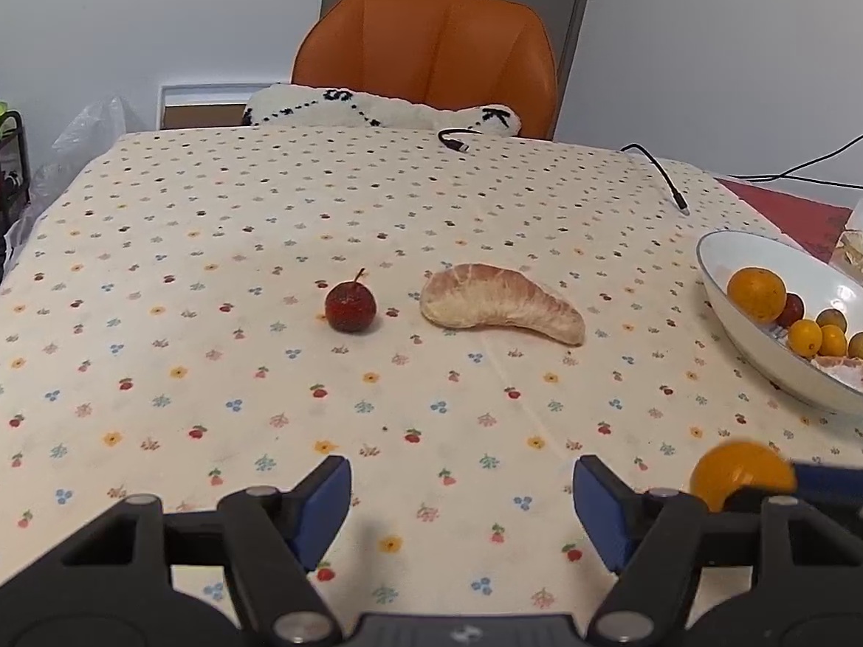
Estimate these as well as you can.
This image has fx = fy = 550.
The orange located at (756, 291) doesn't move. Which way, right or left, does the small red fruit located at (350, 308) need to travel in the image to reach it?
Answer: Right.
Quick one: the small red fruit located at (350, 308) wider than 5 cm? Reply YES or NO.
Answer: NO.
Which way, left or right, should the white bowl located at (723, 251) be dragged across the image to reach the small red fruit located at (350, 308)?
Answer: Left.
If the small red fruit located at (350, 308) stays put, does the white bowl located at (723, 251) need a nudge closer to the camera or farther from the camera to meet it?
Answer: Closer.
